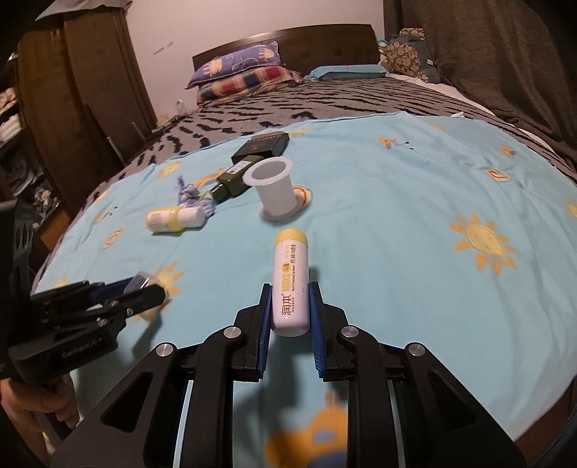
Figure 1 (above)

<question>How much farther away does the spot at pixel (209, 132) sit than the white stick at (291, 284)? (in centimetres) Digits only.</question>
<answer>52.1</answer>
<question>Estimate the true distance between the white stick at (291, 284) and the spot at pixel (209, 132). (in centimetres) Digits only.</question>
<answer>68.5</answer>
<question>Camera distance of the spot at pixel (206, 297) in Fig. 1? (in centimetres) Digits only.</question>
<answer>16.1</answer>
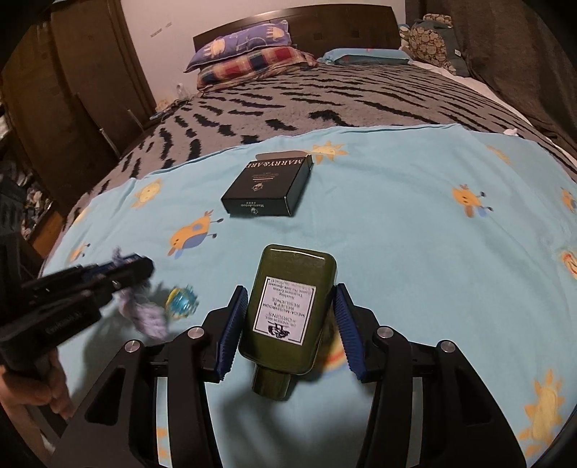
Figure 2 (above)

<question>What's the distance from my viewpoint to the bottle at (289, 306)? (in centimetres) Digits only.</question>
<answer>10.3</answer>
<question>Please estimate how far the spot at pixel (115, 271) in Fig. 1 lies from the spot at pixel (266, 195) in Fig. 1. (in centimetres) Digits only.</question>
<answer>21.3</answer>
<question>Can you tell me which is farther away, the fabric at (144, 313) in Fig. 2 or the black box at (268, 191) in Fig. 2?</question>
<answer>black box</answer>
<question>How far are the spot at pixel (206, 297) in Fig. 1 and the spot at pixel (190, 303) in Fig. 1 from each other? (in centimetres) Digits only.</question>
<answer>1.5</answer>
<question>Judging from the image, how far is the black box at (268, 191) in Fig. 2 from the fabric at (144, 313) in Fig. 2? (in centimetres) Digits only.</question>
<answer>14.9</answer>
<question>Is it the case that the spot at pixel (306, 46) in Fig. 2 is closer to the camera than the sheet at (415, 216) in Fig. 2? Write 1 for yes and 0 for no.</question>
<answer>0</answer>
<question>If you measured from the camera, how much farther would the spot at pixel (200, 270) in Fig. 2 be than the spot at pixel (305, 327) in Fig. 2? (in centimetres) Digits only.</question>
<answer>8.4</answer>
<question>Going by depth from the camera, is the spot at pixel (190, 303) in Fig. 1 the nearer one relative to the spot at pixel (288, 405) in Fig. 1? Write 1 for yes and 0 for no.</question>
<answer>0</answer>
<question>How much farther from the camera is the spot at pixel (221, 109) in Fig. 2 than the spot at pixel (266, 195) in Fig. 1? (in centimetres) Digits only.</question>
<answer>46.8</answer>
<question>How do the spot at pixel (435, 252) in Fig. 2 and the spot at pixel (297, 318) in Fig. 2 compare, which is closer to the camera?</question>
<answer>spot at pixel (297, 318) in Fig. 2</answer>
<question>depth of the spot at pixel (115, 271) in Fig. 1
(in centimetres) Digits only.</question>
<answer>21.5</answer>
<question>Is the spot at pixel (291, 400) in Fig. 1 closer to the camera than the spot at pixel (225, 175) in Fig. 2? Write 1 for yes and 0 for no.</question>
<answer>1</answer>
